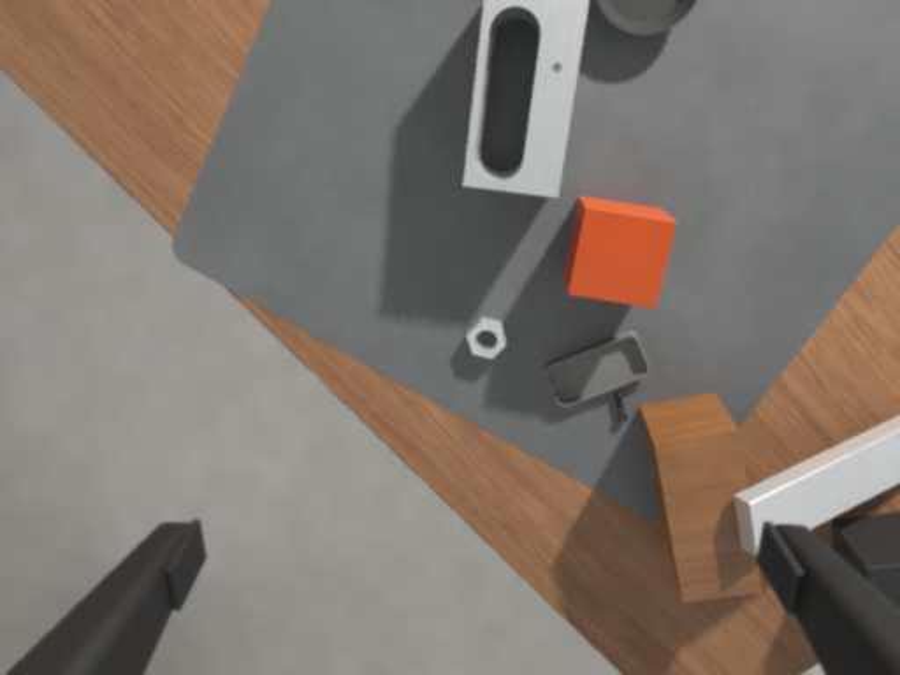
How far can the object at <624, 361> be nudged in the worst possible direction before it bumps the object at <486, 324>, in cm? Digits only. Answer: 3.5
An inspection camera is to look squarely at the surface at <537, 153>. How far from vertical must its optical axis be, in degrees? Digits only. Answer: 0
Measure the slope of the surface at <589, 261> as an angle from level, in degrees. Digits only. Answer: 0
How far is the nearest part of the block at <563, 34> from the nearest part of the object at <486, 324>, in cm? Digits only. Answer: 10.0
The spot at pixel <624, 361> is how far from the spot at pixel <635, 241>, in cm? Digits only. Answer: 11.4
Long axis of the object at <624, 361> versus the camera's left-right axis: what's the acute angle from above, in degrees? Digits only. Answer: 26
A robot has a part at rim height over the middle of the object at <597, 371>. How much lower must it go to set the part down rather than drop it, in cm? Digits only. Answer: 0.8
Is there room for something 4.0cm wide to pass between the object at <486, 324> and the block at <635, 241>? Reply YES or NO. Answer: YES.
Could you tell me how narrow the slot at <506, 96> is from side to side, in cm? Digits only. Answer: 3.0
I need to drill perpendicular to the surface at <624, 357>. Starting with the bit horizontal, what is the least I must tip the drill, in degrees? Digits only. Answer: 90
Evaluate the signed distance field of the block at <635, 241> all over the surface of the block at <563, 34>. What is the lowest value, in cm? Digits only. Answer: 1.8
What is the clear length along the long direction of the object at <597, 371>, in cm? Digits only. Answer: 6.9
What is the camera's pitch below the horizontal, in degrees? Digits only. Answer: 71
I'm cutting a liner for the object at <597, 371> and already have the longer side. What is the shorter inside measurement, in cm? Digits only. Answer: 3.2
